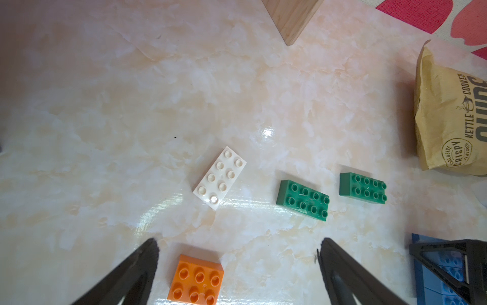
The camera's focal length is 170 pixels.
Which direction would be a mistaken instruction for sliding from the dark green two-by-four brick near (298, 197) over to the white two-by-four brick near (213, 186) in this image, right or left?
right
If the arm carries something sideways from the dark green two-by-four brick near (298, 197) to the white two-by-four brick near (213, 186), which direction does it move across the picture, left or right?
left
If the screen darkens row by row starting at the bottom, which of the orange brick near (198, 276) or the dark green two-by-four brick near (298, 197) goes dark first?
the orange brick
